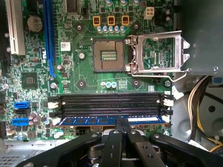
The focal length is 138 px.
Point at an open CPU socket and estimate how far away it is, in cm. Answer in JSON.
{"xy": [109, 56], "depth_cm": 18.5}
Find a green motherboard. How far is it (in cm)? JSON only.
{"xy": [80, 73], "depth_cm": 18.8}
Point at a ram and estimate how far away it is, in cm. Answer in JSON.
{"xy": [87, 121], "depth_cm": 17.8}
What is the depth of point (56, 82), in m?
0.19
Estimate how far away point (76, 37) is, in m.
0.18
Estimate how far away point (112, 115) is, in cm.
18.7
